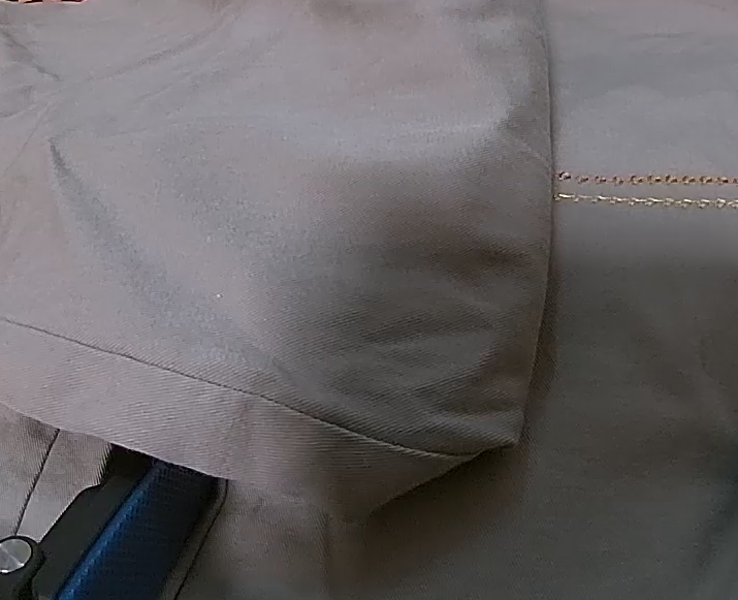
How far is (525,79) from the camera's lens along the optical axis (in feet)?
0.399

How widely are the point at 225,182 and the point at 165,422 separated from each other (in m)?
0.047

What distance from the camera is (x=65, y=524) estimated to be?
0.262ft

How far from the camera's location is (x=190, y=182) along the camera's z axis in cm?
11.7

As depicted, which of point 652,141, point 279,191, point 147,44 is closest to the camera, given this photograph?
point 279,191

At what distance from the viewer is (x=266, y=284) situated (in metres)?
0.103

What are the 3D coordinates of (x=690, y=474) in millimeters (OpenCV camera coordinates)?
(53, 31, 95)

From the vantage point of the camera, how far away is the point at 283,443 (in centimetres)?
9.1

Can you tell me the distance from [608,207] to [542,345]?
4.0cm

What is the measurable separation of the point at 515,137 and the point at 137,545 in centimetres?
9.6

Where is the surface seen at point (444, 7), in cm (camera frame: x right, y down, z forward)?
(1.5, -6.3, 12.6)

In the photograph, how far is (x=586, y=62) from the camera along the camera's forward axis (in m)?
0.174

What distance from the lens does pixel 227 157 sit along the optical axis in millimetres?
120

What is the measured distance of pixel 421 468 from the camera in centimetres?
9.4

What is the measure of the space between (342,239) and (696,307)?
0.230 ft

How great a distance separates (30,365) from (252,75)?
80 millimetres

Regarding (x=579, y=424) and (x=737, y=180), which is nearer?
(x=579, y=424)

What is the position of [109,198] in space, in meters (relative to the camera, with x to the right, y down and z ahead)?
(-0.051, -0.018, 0.115)

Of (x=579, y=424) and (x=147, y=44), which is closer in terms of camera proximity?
(x=579, y=424)

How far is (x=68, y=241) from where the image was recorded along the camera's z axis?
11.1 centimetres

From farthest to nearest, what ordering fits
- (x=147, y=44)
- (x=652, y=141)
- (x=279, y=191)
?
(x=147, y=44) → (x=652, y=141) → (x=279, y=191)

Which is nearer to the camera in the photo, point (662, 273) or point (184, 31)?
point (662, 273)

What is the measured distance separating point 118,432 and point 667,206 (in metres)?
0.120
